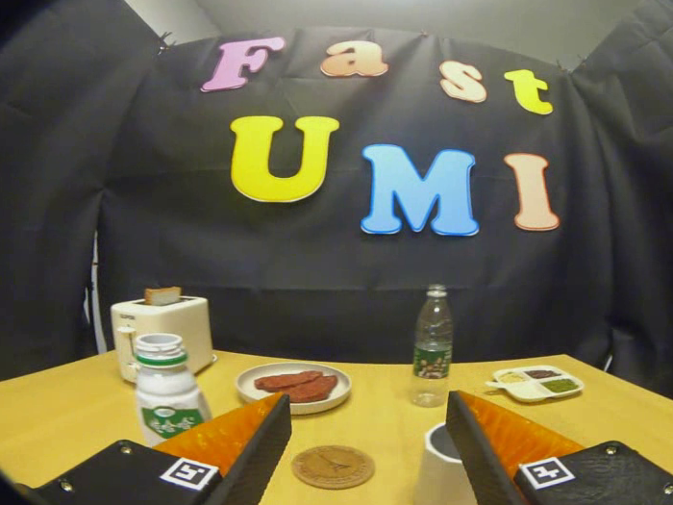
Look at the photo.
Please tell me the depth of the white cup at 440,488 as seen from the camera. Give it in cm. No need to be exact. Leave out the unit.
17
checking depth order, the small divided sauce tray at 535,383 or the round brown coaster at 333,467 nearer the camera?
round brown coaster
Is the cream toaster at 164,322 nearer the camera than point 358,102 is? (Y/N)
Y
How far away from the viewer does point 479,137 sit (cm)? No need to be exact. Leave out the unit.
76
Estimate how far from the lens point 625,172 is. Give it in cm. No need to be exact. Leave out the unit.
65
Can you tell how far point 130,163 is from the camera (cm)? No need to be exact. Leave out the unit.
79
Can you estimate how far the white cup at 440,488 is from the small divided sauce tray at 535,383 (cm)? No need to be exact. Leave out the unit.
43
